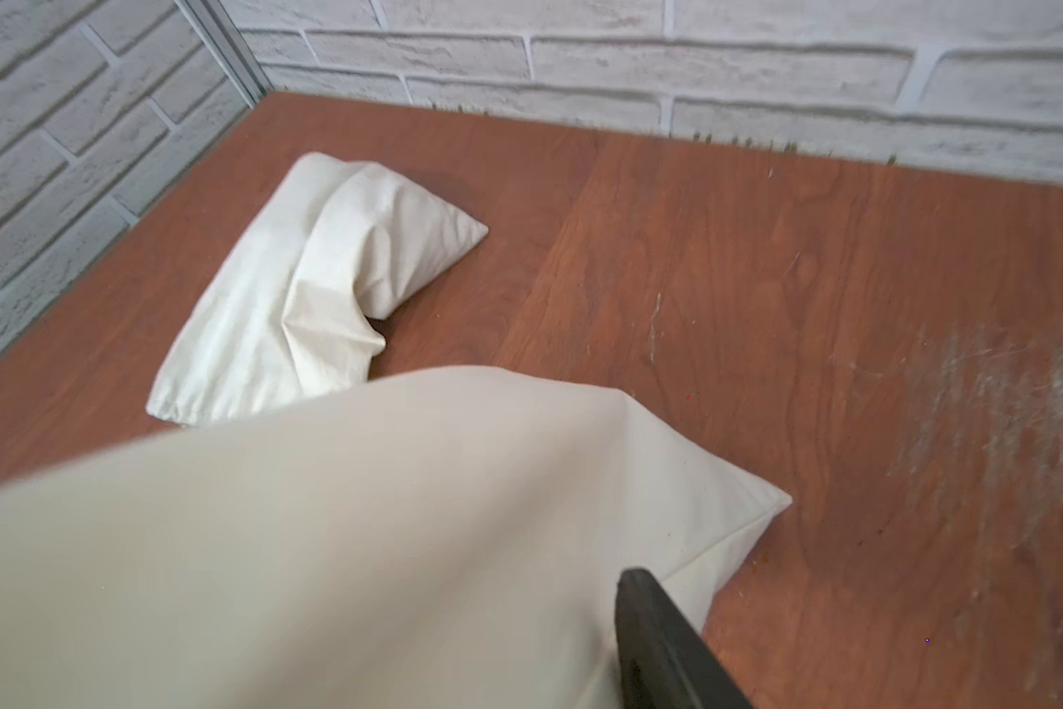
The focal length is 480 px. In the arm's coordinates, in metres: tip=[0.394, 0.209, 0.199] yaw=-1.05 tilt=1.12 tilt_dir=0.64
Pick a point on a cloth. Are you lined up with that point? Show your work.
Cloth: at (348, 241)
Going straight down, the gripper lands at: (602, 670)
Gap right in the image ≈ -0.145 m
Gap up in the image ≈ 0.232 m
Image right, in the arm's axes = (cos(yaw), sin(yaw)) = (cos(-1.05), sin(-1.05)) = (0.498, -0.867)
Image up, in the arm's axes = (-sin(yaw), cos(yaw)) = (0.867, 0.498)
Move = gap right · image right + gap up · image up = -0.145 · (0.498, -0.867) + 0.232 · (0.867, 0.498) = (0.129, 0.241) m
Goal = tip + move = (0.394, 0.209) + (0.129, 0.241) = (0.523, 0.450) m
Length of the move = √(0.129² + 0.241²) = 0.273 m
Lined up (within 0.02 m)? 0.273 ≥ 0.02, so no
